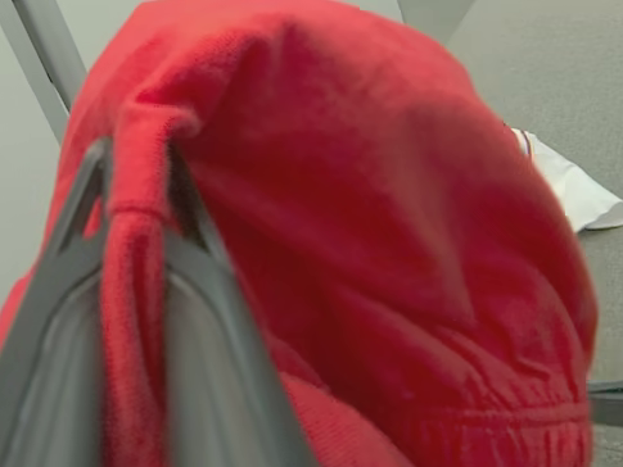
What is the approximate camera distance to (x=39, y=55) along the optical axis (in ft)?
2.154

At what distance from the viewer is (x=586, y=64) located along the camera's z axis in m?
0.816

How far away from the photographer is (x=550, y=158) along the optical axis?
66.7 cm

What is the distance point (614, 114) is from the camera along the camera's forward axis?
0.704m

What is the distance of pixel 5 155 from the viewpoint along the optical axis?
612 mm

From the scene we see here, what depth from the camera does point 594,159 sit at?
0.649m
